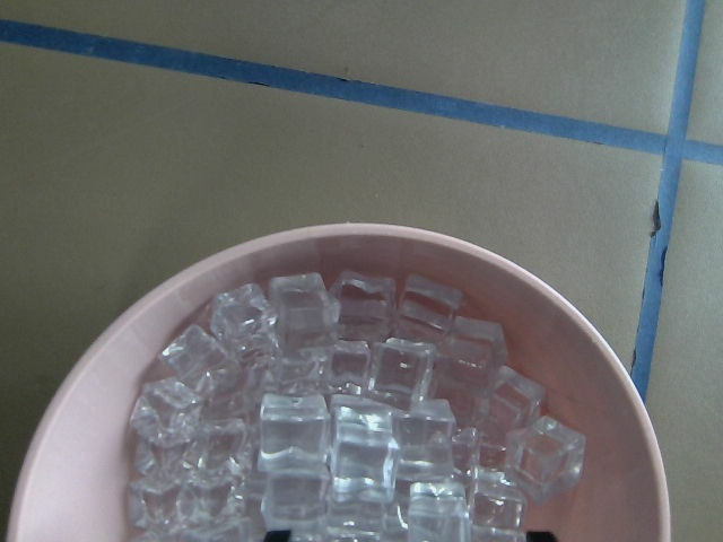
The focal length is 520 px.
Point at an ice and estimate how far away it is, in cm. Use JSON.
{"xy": [546, 452], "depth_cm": 20.5}
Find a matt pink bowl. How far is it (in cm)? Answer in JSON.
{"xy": [73, 477], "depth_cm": 17.1}
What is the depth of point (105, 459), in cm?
19.1
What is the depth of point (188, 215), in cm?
24.8
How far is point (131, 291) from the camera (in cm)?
24.6
